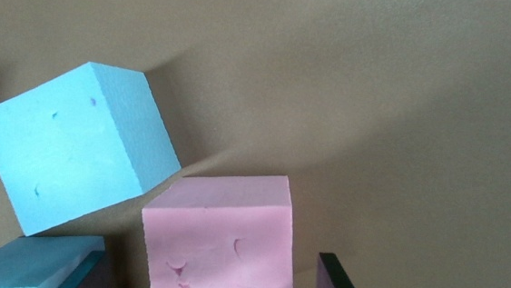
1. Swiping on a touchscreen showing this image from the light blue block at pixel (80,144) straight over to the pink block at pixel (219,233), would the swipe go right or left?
right
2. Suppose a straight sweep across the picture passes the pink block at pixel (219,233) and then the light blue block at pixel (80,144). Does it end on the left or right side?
left
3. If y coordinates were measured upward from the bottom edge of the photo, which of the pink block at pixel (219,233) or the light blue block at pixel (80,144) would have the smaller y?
the pink block
